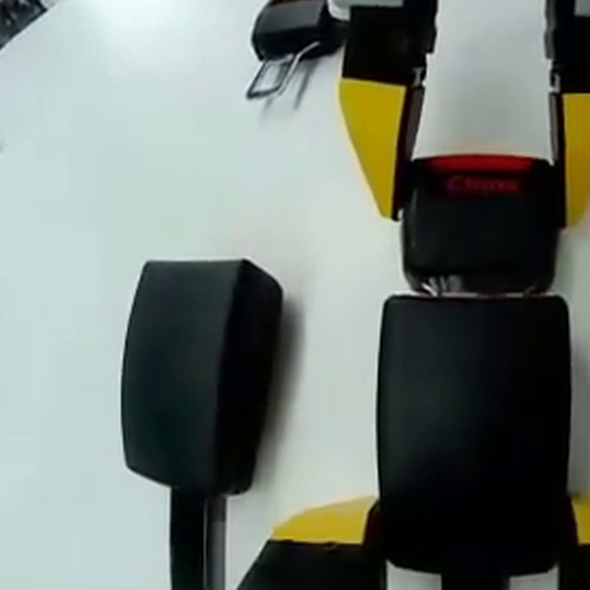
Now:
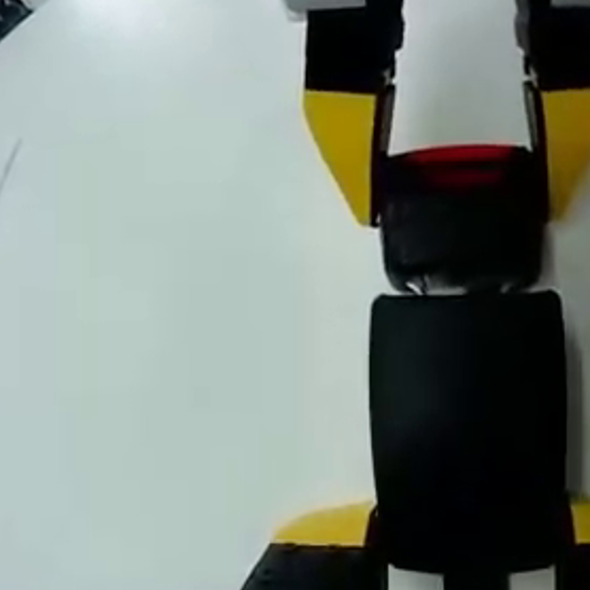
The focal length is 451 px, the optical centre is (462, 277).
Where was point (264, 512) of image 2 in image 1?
[90, 420]
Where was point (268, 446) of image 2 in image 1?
[100, 368]
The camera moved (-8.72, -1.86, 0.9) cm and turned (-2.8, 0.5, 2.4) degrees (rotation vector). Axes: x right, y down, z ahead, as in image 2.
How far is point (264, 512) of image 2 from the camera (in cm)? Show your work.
Same point in image 1: (90, 420)
Lens distortion: too large to triangulate
Depth by eye ≈ 12.5 cm
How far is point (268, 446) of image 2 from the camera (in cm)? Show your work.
Same point in image 1: (100, 368)
Lens distortion: too large to triangulate
Depth by eye ≈ 13.3 cm
